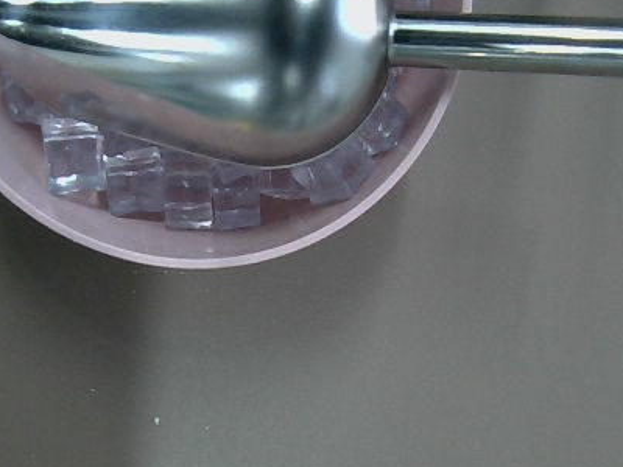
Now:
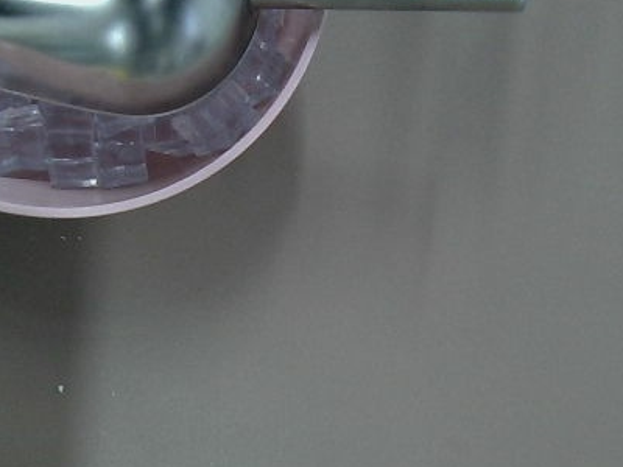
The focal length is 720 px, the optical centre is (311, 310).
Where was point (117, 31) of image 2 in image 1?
[252, 86]
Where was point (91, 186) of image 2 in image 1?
[203, 227]
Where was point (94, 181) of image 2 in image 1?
[207, 223]
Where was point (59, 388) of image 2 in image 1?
[156, 420]
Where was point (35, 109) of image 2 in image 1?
[154, 151]
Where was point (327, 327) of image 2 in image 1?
[421, 371]
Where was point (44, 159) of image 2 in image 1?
[161, 202]
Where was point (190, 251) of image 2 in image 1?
[288, 290]
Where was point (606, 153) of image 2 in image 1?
out of view
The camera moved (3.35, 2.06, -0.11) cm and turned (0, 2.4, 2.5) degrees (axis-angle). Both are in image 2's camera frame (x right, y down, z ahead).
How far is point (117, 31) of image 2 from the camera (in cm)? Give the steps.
Match in image 1: (252, 86)
Lens distortion: small
Without the rotation = (252, 86) rotated by (0, -2.4, -2.5) degrees = (212, 88)
Disparity in x = 212 − 117 = 95 px
Pixels from centre = 212 − 311 = -99 px
Depth = (focal length × move right − pixels from centre × move ahead) / disparity = (720 × 3.35 − (-99) × (-0.11)) / 95 = (2412 − 10.89) / 95 = 2401.11 / 95 = 25.3 cm
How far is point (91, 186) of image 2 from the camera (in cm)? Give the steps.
Match in image 1: (203, 227)
Lens distortion: small
Without the rotation = (203, 227) rotated by (0, -2.4, -2.5) degrees = (168, 232)
Disparity in x = 168 − 91 = 77 px
Pixels from centre = 168 − 311 = -143 px
Depth = (focal length × move right − pixels from centre × move ahead) / disparity = (720 × 3.35 − (-143) × (-0.11)) / 77 = (2412 − 15.73) / 77 = 2396.27 / 77 = 31.1 cm
